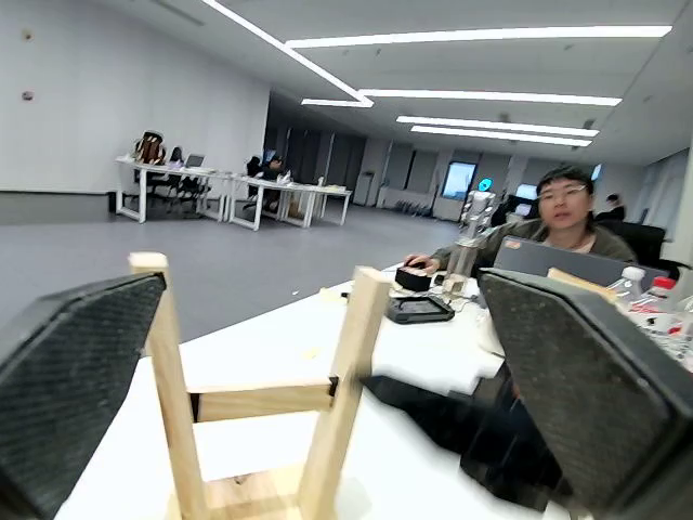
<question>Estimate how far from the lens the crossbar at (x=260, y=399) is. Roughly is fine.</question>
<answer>9 inches.</answer>
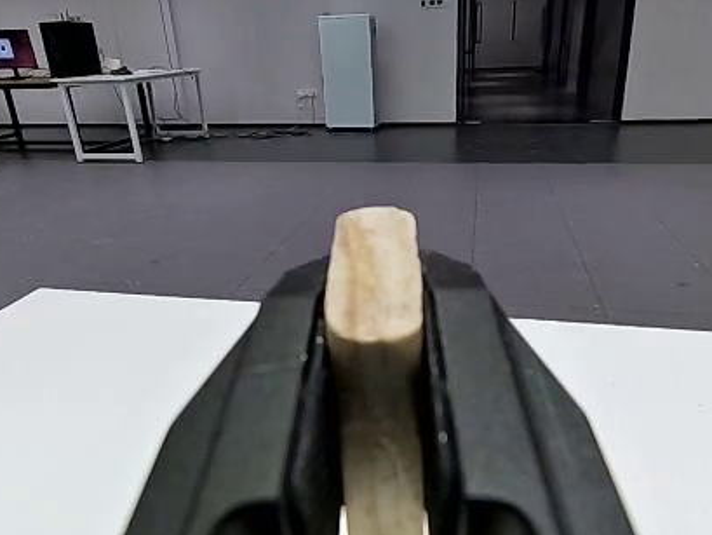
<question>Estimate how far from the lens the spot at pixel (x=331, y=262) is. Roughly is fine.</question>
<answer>3 inches.</answer>
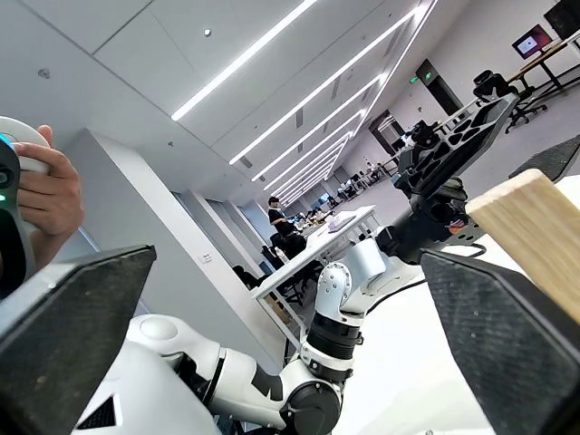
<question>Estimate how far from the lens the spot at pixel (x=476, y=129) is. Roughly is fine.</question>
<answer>8 inches.</answer>
